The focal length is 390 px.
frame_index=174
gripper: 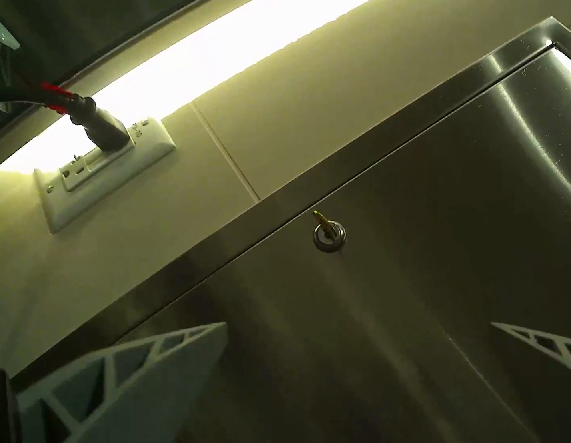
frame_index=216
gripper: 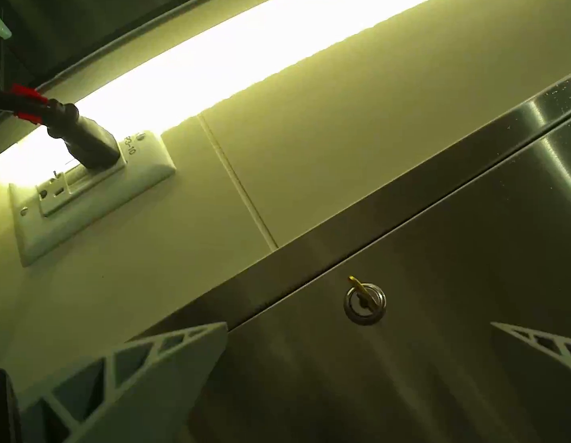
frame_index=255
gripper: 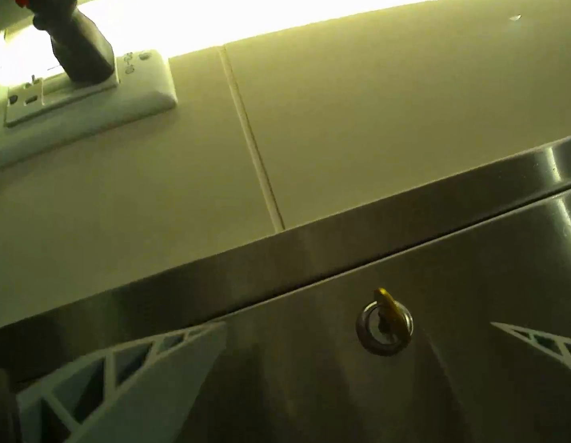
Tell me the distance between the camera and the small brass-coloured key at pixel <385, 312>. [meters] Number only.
0.14
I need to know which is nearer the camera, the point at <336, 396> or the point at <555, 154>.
point at <336, 396>
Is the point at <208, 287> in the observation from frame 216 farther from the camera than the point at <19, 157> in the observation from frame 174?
No
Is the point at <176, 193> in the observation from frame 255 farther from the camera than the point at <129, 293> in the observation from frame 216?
No
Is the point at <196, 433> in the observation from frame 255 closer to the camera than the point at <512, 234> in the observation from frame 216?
Yes
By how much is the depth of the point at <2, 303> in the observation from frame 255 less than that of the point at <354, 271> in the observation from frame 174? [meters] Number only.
0.08
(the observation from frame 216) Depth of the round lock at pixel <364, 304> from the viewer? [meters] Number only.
0.20
